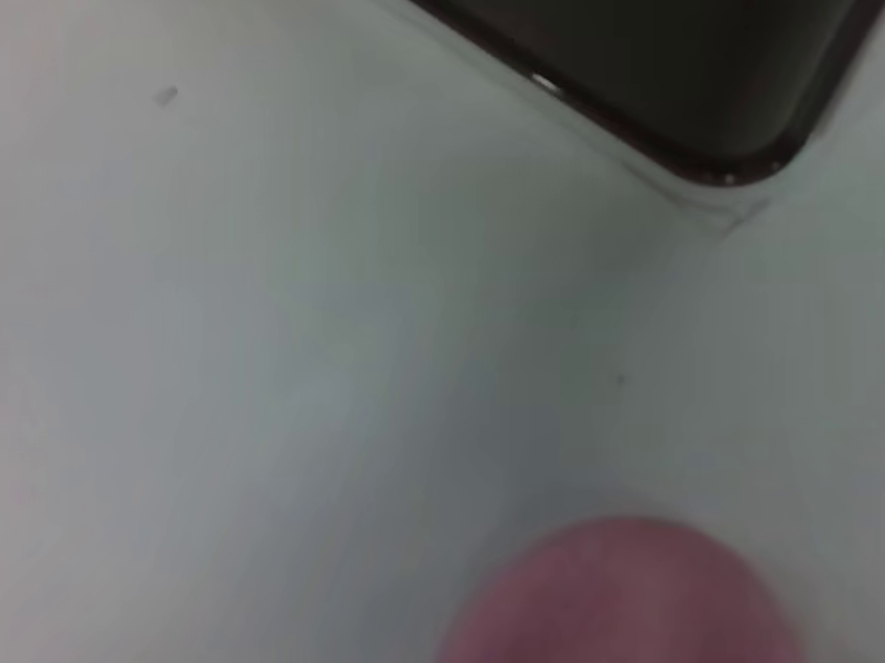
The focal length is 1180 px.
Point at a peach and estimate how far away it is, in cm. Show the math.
Pixel: (624, 618)
Edge pixels: (461, 614), (782, 614)
Span in pixels = 782 - 461 = 321 px
Real span ≈ 5.6 cm
Depth = focal length · real span / span in pixels = 1180 · 5.6 / 321 = 20.6 cm
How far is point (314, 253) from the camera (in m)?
0.251
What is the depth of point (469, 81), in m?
0.259
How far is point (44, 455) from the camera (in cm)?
24.5
